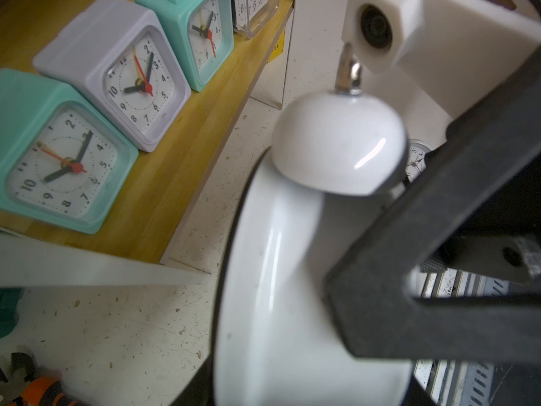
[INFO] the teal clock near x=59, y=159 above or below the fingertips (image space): above
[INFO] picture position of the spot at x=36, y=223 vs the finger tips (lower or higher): higher
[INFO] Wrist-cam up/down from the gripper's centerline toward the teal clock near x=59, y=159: up
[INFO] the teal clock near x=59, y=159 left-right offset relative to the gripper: left 13 centimetres
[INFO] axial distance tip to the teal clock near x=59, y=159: 5 centimetres
